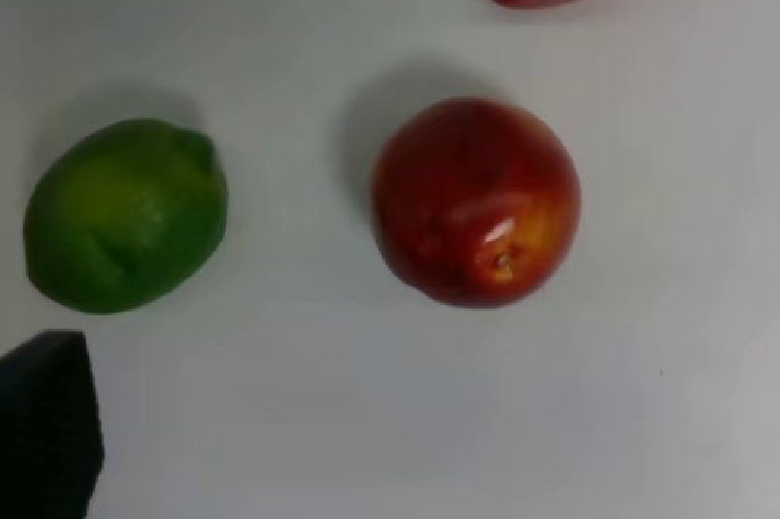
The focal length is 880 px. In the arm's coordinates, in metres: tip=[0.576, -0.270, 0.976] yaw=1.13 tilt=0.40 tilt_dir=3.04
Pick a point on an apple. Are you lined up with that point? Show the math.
Apple: at (476, 182)
Spot straight below the gripper: (529, 257)
Gap right in the image ≈ -0.017 m
Gap up in the image ≈ 0.024 m
Image right, in the arm's axes = (cos(yaw), sin(yaw)) = (cos(1.13), sin(1.13)) = (0.427, 0.904)
Image up, in the arm's axes = (-sin(yaw), cos(yaw)) = (-0.904, 0.427)
Move = gap right × image right + gap up × image up = -0.017 × (0.427, 0.904) + 0.024 × (-0.904, 0.427) = (-0.029, -0.005) m
Goal = tip + move = (0.576, -0.270) + (-0.029, -0.005) = (0.547, -0.275) m
Length of the move = √((-0.029)² + (-0.005)²) = 0.029 m
Lined up (within 0.02 m)? 0.029 ≥ 0.02, so no
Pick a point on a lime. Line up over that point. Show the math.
Lime: at (130, 209)
Spot straight below the gripper: (529, 257)
Gap right in the image ≈ -0.140 m
Gap up in the image ≈ 0.015 m
Image right, in the arm's axes = (cos(yaw), sin(yaw)) = (cos(1.13), sin(1.13)) = (0.427, 0.904)
Image up, in the arm's axes = (-sin(yaw), cos(yaw)) = (-0.904, 0.427)
Move = gap right × image right + gap up × image up = -0.140 × (0.427, 0.904) + 0.015 × (-0.904, 0.427) = (-0.073, -0.120) m
Goal = tip + move = (0.576, -0.270) + (-0.073, -0.120) = (0.503, -0.390) m
Length of the move = √((-0.073)² + (-0.120)²) = 0.140 m
Already lined up (within 0.02 m)? 0.140 ≥ 0.02, so no
